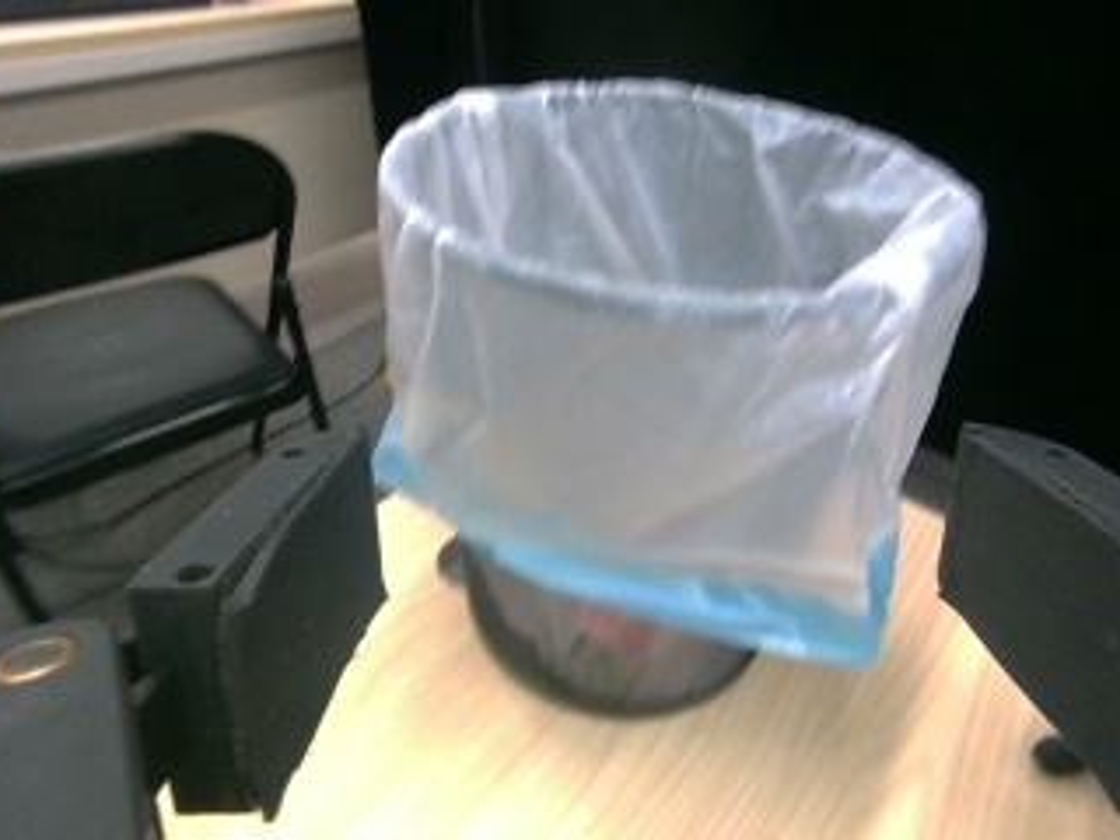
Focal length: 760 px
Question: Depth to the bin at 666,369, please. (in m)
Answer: 0.237m

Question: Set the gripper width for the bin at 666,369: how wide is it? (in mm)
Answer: 207mm

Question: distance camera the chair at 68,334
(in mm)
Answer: 1063mm

